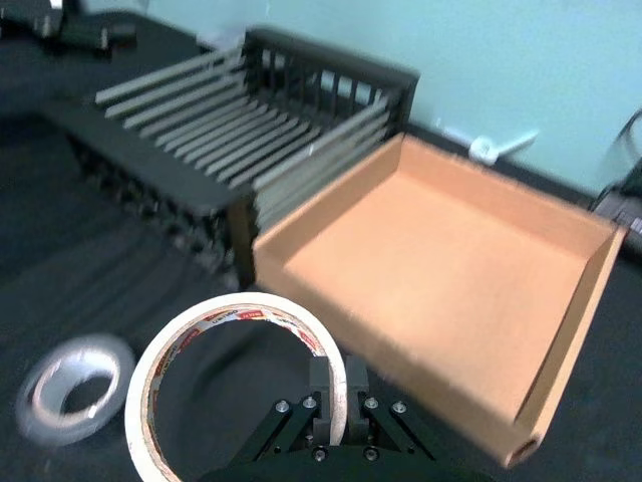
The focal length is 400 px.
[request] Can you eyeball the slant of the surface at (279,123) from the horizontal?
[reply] 3 degrees
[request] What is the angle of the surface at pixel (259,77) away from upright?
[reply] 2 degrees
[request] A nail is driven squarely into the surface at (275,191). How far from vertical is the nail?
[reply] 87 degrees
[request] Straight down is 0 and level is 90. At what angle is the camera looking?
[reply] 46 degrees
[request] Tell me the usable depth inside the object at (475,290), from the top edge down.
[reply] 3.8 centimetres
